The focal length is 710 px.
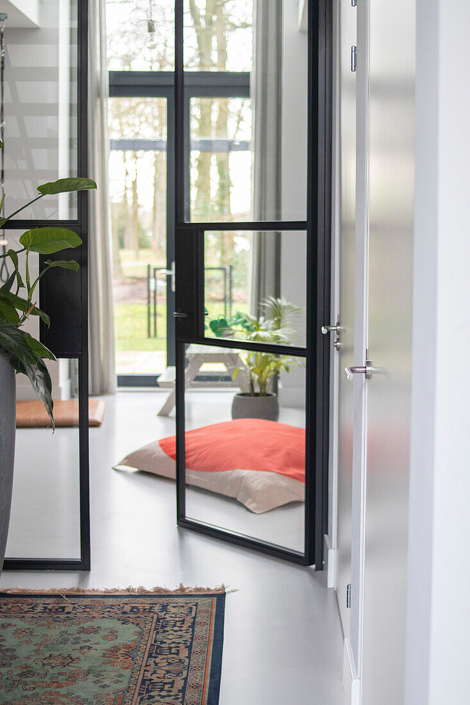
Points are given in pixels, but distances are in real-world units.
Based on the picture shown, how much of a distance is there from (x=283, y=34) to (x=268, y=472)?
74.5 inches

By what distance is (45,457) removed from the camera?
9.81 ft

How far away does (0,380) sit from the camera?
2508mm

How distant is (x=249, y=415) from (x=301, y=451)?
14.5 inches

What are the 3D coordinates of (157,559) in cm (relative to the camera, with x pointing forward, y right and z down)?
(302, -33, 87)

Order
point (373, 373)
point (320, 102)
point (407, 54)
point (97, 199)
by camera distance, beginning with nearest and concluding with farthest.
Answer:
1. point (407, 54)
2. point (373, 373)
3. point (320, 102)
4. point (97, 199)

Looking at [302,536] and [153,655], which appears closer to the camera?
[153,655]

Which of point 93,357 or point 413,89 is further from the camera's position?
point 93,357

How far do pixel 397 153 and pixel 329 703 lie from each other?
1.52 metres

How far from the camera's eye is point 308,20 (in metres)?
2.82

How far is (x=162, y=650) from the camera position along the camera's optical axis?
228 cm

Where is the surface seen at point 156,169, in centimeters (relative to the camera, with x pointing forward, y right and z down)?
(683, -75, -175)

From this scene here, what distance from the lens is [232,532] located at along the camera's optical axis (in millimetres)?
3225

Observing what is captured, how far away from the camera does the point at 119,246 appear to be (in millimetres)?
7020

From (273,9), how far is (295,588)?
7.80 ft

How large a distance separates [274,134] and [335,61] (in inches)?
16.9

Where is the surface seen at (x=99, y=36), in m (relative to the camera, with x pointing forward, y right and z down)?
(6.14, -1.16, -2.72)

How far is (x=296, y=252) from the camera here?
2959mm

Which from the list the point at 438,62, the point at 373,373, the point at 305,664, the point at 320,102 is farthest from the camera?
the point at 320,102

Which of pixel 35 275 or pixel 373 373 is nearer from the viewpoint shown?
pixel 373 373

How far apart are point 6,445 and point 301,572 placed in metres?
1.27

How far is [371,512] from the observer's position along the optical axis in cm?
164

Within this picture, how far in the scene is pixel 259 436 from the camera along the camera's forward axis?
3277mm
